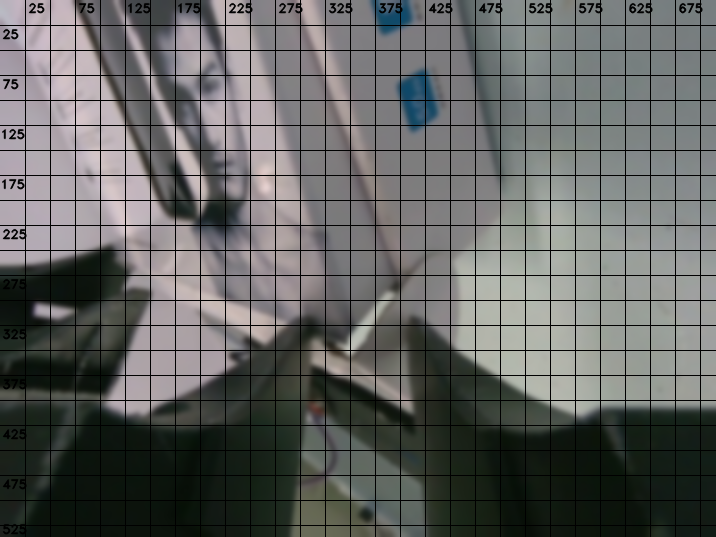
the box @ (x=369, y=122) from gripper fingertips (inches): 2.5
